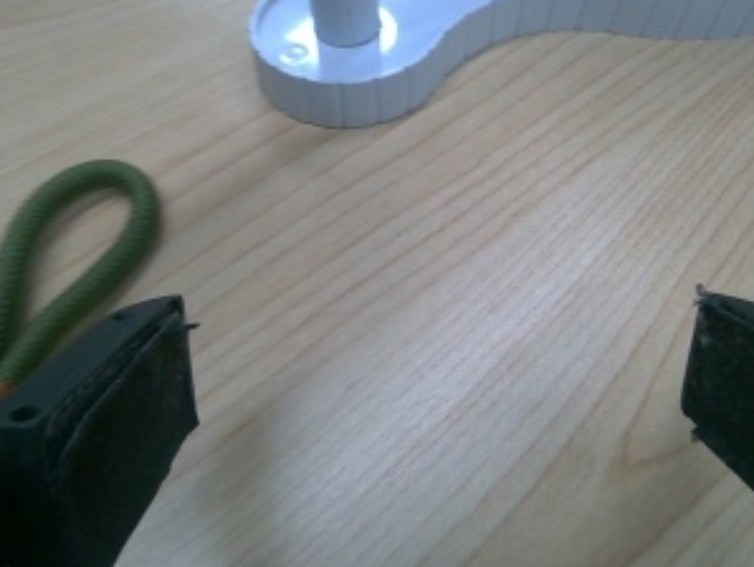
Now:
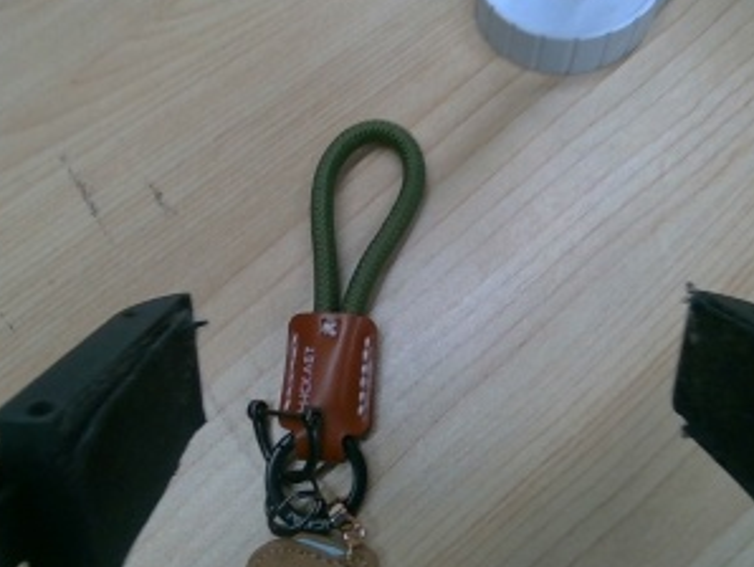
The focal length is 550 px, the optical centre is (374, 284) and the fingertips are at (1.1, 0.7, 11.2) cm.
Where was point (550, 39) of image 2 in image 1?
[312, 82]
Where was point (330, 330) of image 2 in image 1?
out of view
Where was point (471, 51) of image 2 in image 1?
[246, 104]
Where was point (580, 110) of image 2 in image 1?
[353, 163]
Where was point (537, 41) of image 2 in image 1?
[300, 85]
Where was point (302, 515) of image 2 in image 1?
out of view
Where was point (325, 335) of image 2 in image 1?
out of view
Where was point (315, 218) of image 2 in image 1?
out of view
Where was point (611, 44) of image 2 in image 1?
[383, 94]
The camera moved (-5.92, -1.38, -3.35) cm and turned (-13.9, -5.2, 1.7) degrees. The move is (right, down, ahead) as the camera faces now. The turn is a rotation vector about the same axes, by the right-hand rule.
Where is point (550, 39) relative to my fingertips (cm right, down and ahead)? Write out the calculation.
Match in image 1: (312, 82)
Lens distortion: small
With the camera's turn undone = (312, 82) rotated by (13.9, 5.2, -1.7) degrees = (349, -84)
Shift in x = 349 - 550 = -201 px
Pixels from centre = 349 - 374 = -25 px
Depth = (focal length · move right - pixels from centre · move ahead) / shift = (550 · (-5.92) - (-25) · (-3.35)) / (-201) = (-3256 - 83.75) / (-201) = -3339.75 / (-201) = 16.6 cm
Right of the camera = (x - centre x) · depth / focal length = (550 - 374) · 16.6 / 550 = 5.3 cm
Down from the camera = (y - centre y) · depth / focal length = (39 - 284) · 16.6 / 550 = -7.4 cm
Offset = (right, down, depth) - fingertips = (5.3, -7.4, 16.6) - (1.1, 0.7, 11.2) = (4.2, -8.1, 5.4) cm
Between the fingers? no
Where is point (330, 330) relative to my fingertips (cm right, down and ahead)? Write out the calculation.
Match in image 1: out of view, so can't triangulate
Depth ≈ 15.0 cm
Right of the camera = (x - centre x) · depth / focal length = (330 - 374) · 15.0 / 550 = -1.2 cm
Down from the camera = (y - centre y) · depth / focal length = (330 - 284) · 15.0 / 550 = 1.3 cm
Offset = (right, down, depth) - fingertips = (-1.2, 1.3, 15.0) - (1.1, 0.7, 11.2) = (-2.3, 0.6, 3.8) cm
Between the fingers? no
